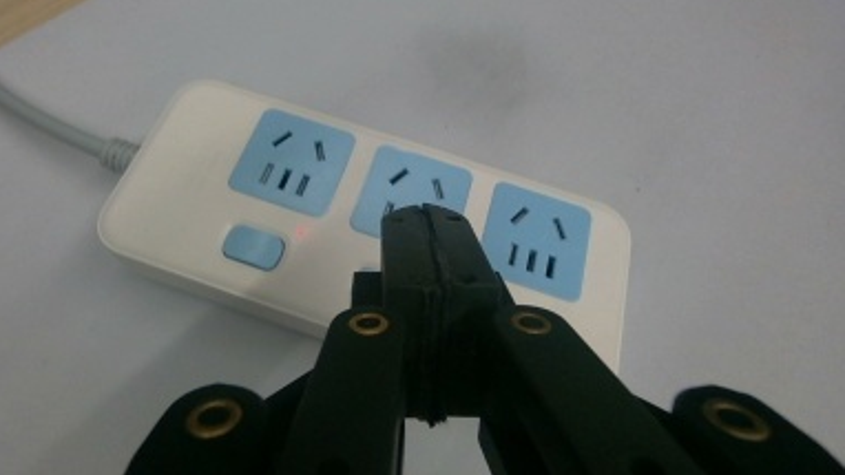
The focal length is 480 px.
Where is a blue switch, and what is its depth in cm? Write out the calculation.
Pixel: (253, 246)
Opposite edges: (225, 237), (280, 256)
Apparent size = sqrt((280 - 225)^2 + (256 - 237)^2) = 58 px
Physical size: about 1.8 cm
Depth = focal length * physical size / apparent size = 480 * 1.8 / 58 = 14.9 cm
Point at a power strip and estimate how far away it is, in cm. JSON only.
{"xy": [259, 186], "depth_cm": 15.6}
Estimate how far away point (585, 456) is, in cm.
4.8
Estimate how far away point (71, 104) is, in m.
0.20
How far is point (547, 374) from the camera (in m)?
0.06
